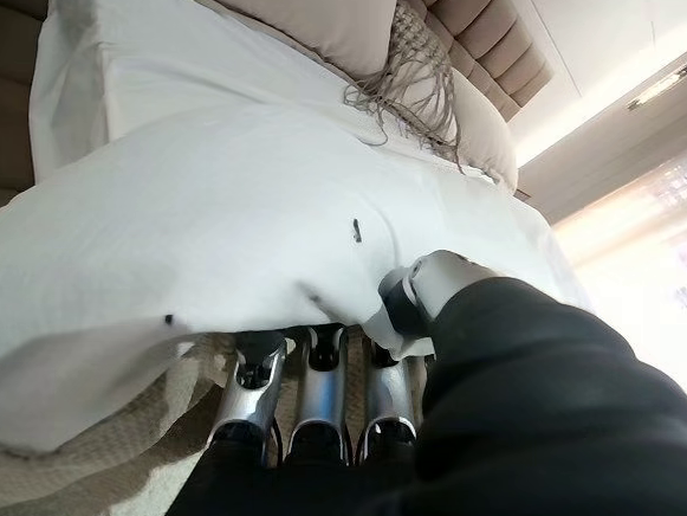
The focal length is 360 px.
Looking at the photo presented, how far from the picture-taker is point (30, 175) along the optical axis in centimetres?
48.8

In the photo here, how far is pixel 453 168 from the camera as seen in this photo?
1.269m

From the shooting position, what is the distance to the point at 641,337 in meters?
2.441

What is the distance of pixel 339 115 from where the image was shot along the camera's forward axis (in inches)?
32.78

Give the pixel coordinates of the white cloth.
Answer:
(157,255)

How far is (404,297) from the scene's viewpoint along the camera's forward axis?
0.305 feet
